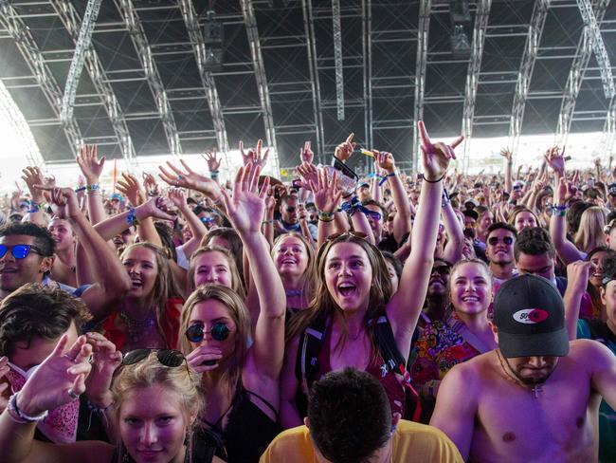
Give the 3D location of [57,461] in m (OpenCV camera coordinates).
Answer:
(-0.83, 0.76, 1.70)

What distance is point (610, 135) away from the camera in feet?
65.1

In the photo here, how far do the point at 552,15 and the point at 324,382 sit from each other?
2004 cm

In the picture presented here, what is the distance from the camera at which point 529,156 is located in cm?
2089

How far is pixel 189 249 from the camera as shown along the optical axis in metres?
4.52

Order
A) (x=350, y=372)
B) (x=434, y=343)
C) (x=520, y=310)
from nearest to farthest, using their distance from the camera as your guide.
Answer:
1. (x=350, y=372)
2. (x=520, y=310)
3. (x=434, y=343)

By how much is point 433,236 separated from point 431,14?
17552 mm

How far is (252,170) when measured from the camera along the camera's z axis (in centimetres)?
256

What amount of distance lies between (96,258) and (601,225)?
167 inches

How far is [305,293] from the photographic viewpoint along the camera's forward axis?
3348mm

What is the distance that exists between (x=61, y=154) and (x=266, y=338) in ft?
68.8

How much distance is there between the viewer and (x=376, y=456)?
134 centimetres

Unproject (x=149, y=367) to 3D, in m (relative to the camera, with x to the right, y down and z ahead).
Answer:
(-0.57, 0.49, 1.83)

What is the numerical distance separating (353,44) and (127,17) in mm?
7698

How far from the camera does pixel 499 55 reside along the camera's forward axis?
739 inches

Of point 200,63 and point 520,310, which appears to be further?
point 200,63

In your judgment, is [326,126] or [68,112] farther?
[326,126]

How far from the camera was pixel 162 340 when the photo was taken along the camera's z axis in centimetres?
290

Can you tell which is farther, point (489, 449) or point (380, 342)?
point (380, 342)

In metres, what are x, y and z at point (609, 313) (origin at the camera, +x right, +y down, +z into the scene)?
(1.51, 0.41, 2.56)

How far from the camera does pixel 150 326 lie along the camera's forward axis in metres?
2.98

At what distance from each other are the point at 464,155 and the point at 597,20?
20.9ft

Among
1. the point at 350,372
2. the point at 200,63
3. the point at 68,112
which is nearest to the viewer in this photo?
the point at 350,372
